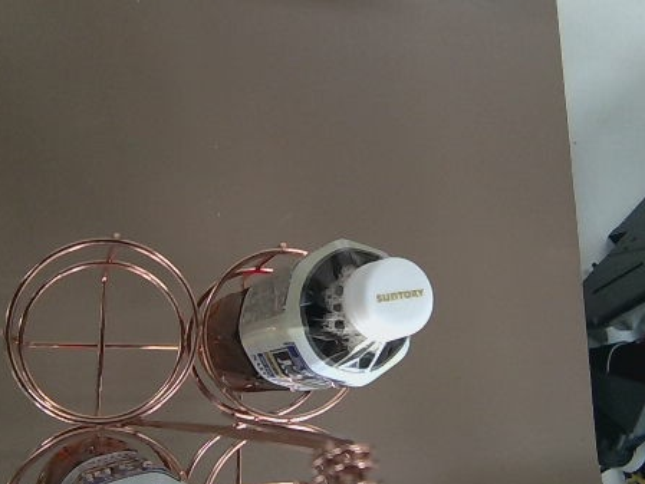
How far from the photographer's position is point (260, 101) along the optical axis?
1.825ft

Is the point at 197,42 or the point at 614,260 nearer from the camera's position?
the point at 197,42

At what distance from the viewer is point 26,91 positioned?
0.503m

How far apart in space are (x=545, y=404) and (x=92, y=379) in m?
0.380

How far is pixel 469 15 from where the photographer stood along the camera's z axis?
63.1cm

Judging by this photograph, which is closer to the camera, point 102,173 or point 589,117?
point 102,173

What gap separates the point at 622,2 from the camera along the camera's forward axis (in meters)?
0.821

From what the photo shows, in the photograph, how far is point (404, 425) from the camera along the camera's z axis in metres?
0.545

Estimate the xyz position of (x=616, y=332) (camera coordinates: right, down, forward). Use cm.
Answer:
(27.5, 8.5, 62.5)

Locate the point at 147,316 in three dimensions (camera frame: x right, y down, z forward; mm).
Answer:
(-132, 56, 501)

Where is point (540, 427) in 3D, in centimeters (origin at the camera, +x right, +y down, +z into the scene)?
(19.1, 16.2, 58.1)

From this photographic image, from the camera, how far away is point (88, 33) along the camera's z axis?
52.4cm

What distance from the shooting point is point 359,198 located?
56.8 cm

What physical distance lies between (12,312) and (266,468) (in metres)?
0.220

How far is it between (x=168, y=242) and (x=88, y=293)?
0.232 ft

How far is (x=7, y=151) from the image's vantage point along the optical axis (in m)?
0.491

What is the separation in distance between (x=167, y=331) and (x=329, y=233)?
0.503 ft

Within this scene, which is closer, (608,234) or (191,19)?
(191,19)

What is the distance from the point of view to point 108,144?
20.24 inches

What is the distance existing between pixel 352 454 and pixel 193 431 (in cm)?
28.6

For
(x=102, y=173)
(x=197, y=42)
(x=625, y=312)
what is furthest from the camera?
(x=625, y=312)

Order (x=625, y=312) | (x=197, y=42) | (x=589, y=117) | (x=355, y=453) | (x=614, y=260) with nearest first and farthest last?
(x=355, y=453) → (x=197, y=42) → (x=625, y=312) → (x=614, y=260) → (x=589, y=117)

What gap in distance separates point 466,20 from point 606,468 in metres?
0.438
